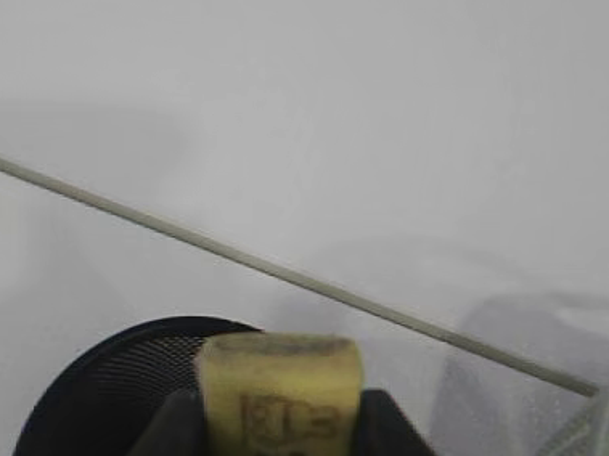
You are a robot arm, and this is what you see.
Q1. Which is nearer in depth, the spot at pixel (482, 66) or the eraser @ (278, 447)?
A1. eraser @ (278, 447)

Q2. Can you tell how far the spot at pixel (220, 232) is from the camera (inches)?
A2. 13.2

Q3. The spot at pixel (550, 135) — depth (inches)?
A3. 15.6

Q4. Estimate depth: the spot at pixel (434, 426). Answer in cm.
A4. 30.8

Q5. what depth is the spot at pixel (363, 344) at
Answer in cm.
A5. 32.0

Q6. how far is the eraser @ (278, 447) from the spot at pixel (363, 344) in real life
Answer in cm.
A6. 21.7

